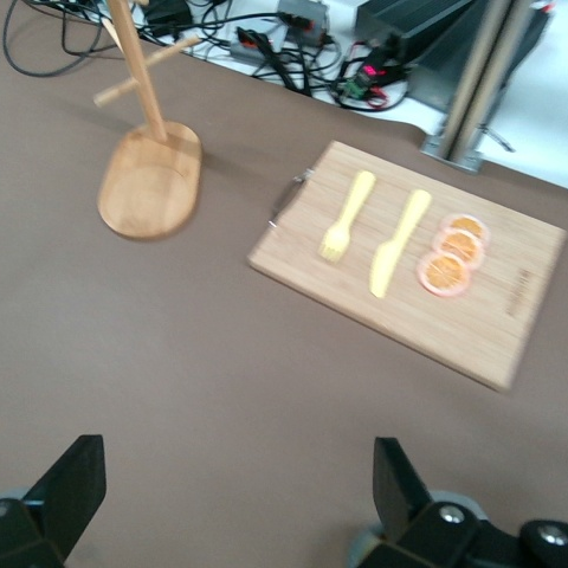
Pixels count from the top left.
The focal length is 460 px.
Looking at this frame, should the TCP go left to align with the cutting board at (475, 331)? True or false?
false
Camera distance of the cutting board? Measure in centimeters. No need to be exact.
52
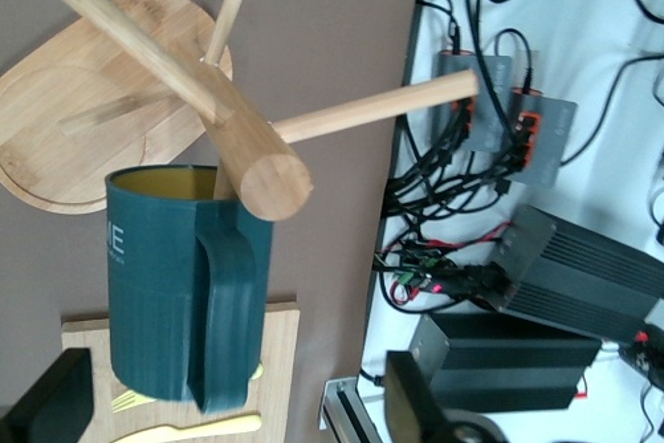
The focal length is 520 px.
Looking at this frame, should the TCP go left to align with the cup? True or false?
true
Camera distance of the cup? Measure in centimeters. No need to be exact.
20
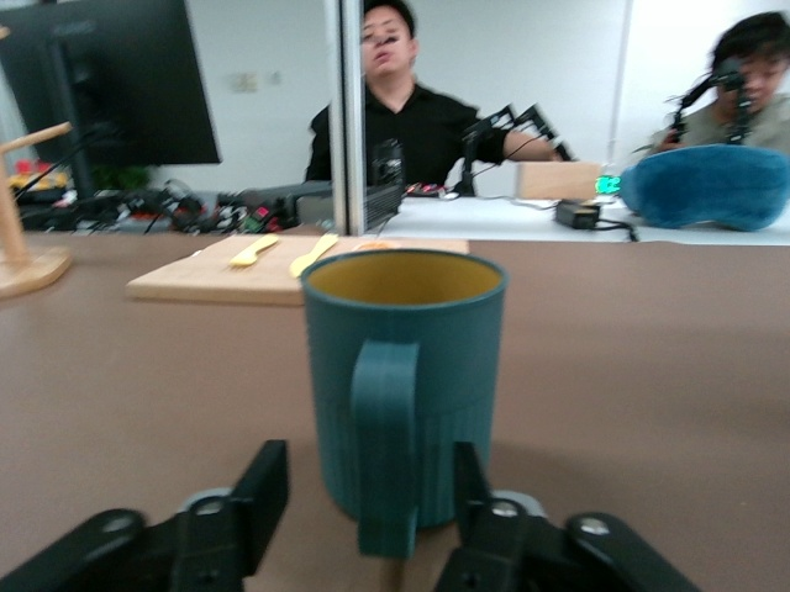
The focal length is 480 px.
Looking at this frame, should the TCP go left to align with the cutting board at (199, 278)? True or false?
true
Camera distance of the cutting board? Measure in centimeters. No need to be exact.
47
